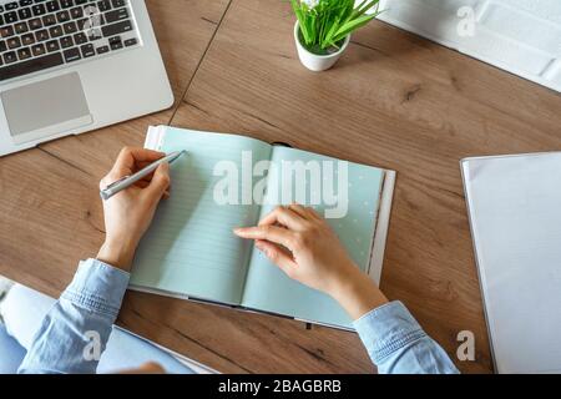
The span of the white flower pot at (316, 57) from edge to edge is 7.0 centimeters.
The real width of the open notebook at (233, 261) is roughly 30.0 centimeters.
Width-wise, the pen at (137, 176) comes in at 1.1 centimeters.
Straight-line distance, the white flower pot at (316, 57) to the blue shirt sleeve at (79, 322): 46.2 centimeters.
